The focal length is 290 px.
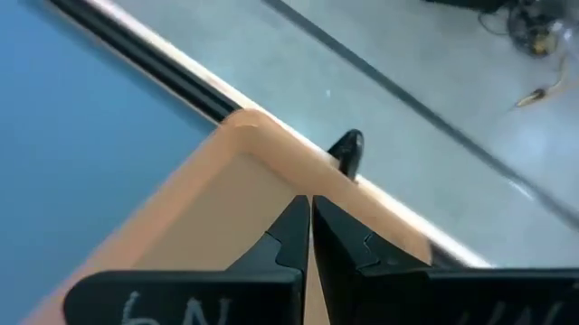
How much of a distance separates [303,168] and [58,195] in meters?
0.204

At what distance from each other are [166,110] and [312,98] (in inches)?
46.28

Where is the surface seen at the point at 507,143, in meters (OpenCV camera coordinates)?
(1.229, -0.090, 1.629)

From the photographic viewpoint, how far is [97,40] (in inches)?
11.49

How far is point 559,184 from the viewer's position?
63.40 inches

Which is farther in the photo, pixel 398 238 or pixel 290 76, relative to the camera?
pixel 290 76

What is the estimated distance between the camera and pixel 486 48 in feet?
6.210

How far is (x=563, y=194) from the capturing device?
158.9cm

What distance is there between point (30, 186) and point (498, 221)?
1733mm

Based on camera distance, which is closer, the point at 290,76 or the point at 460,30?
the point at 290,76

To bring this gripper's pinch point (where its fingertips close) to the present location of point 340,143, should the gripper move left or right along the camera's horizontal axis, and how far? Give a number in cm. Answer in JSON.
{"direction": "right", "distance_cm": 4.2}

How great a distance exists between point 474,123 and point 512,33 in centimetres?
92.1

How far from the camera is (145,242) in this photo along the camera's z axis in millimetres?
239

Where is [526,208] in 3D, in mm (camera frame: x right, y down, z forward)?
(1228, 256, 1491)

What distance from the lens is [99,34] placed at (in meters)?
0.288

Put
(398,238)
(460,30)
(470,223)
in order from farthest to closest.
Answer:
(460,30)
(470,223)
(398,238)

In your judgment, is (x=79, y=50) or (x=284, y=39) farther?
(x=284, y=39)

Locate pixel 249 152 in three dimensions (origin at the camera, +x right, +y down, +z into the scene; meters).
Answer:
(-0.037, -0.007, 0.285)

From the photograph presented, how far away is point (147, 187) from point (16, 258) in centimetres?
10.2

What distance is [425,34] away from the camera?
5.870 ft

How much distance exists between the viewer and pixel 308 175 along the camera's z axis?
26.5 cm

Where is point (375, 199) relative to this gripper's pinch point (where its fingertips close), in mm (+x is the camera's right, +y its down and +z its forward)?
(67, 17, 148)

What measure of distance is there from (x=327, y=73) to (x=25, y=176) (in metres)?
1.392

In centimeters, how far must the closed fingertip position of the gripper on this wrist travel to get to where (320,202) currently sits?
1.2

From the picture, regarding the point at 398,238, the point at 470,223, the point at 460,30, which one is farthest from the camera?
the point at 460,30

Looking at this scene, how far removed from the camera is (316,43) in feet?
5.049

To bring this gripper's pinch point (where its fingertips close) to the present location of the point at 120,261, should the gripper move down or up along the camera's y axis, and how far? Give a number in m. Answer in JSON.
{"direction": "down", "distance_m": 0.062}
